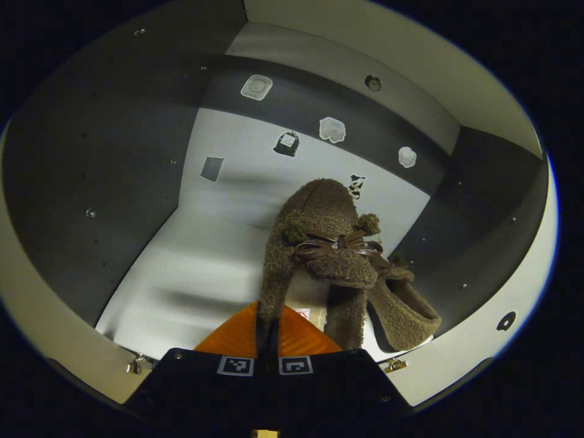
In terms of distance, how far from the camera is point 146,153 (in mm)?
142

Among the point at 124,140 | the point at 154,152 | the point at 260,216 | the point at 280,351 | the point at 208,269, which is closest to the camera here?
the point at 280,351

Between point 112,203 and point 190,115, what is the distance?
178 millimetres

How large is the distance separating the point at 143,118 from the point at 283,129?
196 millimetres

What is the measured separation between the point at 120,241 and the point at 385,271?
32.3 centimetres

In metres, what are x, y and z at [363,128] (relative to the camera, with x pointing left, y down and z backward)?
(-0.121, -0.166, -0.272)

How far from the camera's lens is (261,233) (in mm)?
330

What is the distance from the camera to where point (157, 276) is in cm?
17.1

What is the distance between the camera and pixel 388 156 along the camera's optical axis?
30.2 centimetres

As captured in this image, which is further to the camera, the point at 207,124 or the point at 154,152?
the point at 207,124

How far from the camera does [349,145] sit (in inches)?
11.29

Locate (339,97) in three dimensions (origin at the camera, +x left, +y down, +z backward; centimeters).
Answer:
(-8.0, -21.2, -23.9)

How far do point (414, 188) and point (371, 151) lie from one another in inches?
5.45

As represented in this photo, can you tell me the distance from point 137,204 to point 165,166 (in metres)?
0.072

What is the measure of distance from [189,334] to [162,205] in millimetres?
196

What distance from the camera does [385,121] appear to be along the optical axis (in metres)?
0.265

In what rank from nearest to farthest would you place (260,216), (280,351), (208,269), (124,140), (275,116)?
1. (280,351)
2. (124,140)
3. (208,269)
4. (275,116)
5. (260,216)

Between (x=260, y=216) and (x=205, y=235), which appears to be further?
(x=260, y=216)

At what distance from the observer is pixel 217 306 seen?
0.175 m

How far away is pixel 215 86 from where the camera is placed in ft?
0.676

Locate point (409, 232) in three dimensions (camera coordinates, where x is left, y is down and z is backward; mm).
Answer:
(-277, 34, -399)

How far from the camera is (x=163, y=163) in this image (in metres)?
0.191

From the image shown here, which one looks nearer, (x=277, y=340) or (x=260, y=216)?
(x=277, y=340)
